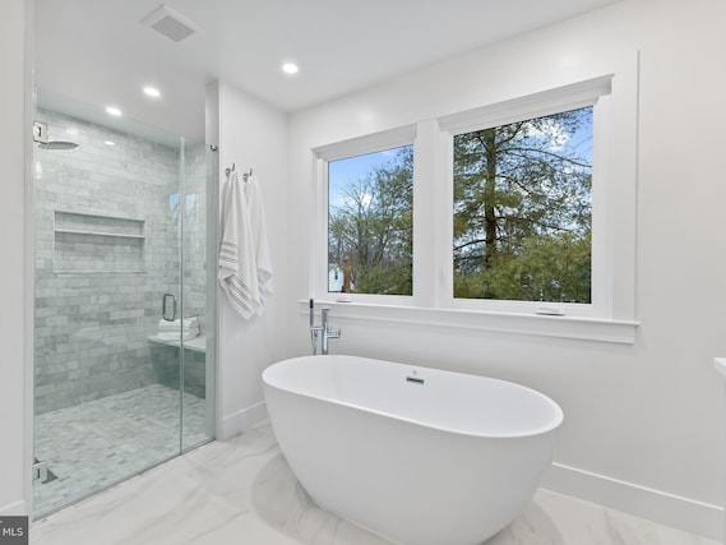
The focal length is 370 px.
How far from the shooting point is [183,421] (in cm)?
242

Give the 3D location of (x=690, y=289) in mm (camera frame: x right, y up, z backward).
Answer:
(1409, -72, -1643)

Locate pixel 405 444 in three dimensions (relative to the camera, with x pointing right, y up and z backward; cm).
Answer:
(15, -65, -138)

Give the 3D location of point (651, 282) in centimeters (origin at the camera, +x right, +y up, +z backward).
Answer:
(130, -5, -172)

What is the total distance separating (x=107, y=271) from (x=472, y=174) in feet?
7.74

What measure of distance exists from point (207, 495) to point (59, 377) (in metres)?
1.10

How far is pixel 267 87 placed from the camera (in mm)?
2548

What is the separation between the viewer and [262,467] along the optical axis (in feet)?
6.85

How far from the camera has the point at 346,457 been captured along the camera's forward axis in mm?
1541

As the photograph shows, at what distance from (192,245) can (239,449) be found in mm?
1385

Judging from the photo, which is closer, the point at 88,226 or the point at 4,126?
the point at 4,126

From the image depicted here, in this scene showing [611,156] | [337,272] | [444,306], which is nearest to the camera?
[611,156]

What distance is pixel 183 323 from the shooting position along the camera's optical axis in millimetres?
2460

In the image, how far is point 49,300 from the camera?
1.91 metres

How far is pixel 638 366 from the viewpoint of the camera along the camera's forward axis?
1744 mm

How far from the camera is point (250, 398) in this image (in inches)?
105

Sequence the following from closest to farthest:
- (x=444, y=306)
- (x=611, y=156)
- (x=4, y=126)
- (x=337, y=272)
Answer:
(x=4, y=126)
(x=611, y=156)
(x=444, y=306)
(x=337, y=272)

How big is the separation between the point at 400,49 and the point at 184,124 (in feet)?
6.67

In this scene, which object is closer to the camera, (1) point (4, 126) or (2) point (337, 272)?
(1) point (4, 126)

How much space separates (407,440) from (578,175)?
1644mm

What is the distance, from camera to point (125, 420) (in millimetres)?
2306

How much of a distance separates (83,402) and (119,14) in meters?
2.17
